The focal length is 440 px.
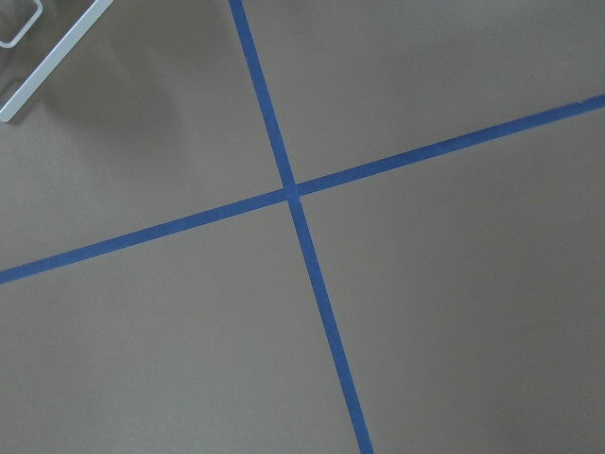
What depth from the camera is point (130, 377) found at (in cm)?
35.3

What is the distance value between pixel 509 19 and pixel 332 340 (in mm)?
288

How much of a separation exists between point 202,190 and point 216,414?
179mm

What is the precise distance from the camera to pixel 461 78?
0.344m

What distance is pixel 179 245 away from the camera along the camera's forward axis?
0.351m

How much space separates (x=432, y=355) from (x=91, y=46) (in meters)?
0.367

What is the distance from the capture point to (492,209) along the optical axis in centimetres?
34.3

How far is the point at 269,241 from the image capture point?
1.145 ft

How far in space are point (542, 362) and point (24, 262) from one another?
0.420 meters

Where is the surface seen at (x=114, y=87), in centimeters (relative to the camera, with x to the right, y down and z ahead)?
(-15.1, -11.4, 35.3)

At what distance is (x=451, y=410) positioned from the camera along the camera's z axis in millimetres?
345

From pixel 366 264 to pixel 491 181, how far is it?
0.383 ft

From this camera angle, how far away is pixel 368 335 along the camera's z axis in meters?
0.347

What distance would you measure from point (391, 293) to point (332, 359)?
0.231 feet

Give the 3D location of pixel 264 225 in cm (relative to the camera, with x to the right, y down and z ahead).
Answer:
(-3.1, -0.3, 34.9)

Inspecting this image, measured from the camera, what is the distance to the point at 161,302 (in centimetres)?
35.2

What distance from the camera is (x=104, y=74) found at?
35.3cm

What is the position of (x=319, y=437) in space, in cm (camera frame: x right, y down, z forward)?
(1.3, 16.5, 34.9)
